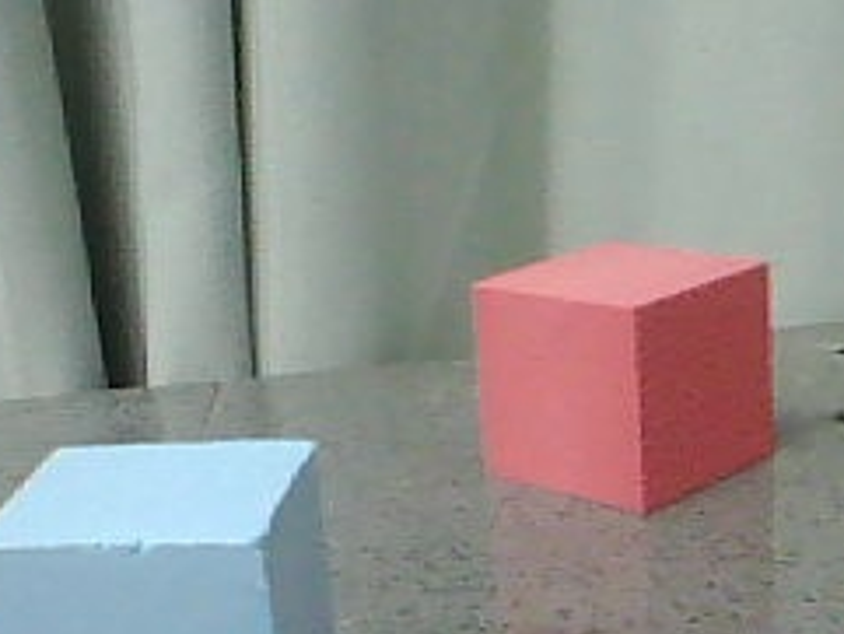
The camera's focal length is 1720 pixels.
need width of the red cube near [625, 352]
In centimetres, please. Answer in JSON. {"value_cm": 8.4}
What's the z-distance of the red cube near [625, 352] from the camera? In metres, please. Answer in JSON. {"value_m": 0.461}
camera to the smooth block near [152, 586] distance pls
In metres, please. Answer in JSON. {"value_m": 0.325}
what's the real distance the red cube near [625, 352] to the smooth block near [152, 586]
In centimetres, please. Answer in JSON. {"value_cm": 18.2}
